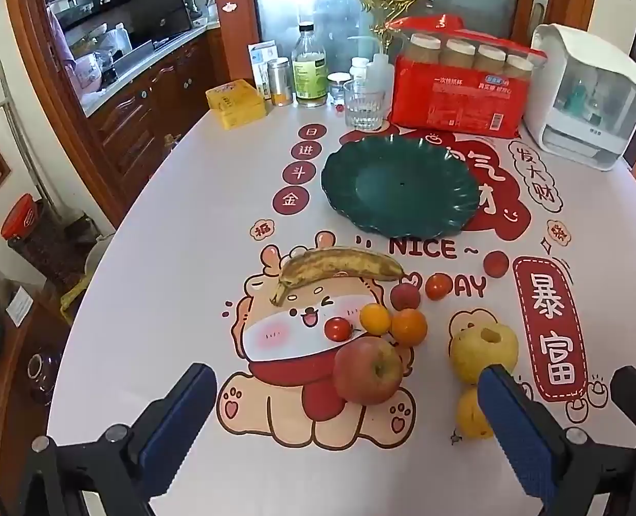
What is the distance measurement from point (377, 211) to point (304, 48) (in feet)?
1.352

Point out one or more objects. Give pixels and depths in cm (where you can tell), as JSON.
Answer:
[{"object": "glass", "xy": [363, 105]}, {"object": "empty dark green scalloped plate", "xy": [399, 185], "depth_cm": 47.0}, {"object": "big yellow fruit", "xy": [484, 351], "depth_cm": 25.5}, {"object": "red apple", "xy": [368, 372], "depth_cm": 26.0}, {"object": "yellow box", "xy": [237, 102], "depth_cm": 61.5}, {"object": "spotted banana", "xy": [340, 267], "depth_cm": 36.3}]

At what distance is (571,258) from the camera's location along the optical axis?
0.374 metres

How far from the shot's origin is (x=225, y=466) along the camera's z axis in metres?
0.261

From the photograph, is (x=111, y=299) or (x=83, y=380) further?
(x=111, y=299)

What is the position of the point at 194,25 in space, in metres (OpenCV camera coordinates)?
(-0.885, -1.618, 1.628)

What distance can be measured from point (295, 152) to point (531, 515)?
2.119 ft

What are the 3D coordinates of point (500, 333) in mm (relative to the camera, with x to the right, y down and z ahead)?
(177, 73, 265)

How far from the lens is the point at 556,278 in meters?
0.356

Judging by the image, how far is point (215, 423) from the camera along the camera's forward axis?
0.949 ft

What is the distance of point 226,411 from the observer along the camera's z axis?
0.297m

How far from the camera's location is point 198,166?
56.0 centimetres

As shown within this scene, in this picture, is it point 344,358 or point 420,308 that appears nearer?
point 344,358

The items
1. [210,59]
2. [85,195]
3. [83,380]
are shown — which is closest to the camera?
[83,380]

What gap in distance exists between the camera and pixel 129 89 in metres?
1.168

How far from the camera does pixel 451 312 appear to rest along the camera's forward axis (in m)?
0.345

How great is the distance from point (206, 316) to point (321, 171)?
0.267 metres

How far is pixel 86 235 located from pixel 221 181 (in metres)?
1.181
